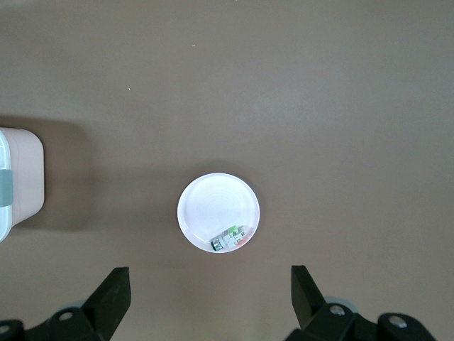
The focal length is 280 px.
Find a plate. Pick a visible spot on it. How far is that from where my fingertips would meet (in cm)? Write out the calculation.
Where the fingertips would meet: pixel (210, 271), depth ~ 16.4 cm
Plate: pixel (218, 202), depth ~ 62.6 cm
Forward = object depth - fingertip depth = 62.6 - 16.4 = 46.2 cm
Right of the fingertips ~ -1.3 cm
Down from the fingertips ~ 0.9 cm
Straight-line distance = sqrt(forward**2 + right**2 + down**2) = sqrt(46.2**2 + (-1.3)**2 + 0.9**2) = 46.2 cm
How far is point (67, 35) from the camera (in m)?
0.580
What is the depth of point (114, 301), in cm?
12.9
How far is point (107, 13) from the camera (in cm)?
57.3
